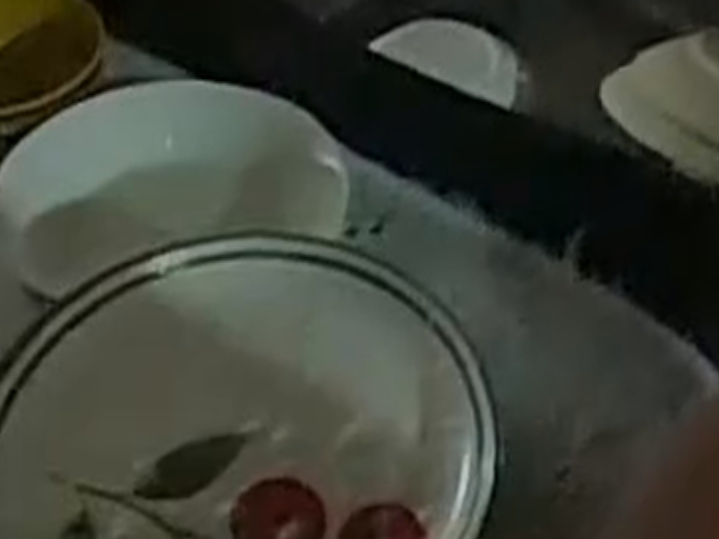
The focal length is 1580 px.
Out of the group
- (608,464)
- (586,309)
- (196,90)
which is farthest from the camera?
(196,90)

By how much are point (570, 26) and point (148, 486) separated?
1.864 feet

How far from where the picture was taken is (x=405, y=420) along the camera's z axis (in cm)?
64.4

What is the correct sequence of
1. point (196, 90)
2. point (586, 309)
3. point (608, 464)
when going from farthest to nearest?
1. point (196, 90)
2. point (586, 309)
3. point (608, 464)

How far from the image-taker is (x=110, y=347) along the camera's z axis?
65.8 cm

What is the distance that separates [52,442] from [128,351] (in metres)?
0.051

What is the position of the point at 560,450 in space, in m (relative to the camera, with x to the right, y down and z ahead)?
(0.082, 0.074, 0.641)

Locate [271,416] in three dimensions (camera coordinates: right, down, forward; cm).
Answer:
(-3.6, 6.1, 64.6)

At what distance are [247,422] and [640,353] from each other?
0.171 m

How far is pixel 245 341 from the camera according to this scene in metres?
0.665

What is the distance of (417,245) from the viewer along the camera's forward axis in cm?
73.3

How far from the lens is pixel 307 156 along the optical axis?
0.775m

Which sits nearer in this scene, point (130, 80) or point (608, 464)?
point (608, 464)

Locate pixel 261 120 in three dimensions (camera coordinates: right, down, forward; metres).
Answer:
(-0.049, -0.074, 0.797)

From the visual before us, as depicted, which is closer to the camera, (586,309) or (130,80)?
(586,309)

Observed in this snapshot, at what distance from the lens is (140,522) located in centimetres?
62.5

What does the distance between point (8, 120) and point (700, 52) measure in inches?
15.04

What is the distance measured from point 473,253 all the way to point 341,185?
0.070m

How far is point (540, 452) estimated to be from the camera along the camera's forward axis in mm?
640

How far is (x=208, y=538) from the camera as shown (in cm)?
62.0

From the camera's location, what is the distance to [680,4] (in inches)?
44.19

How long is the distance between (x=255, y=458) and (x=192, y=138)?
0.220m
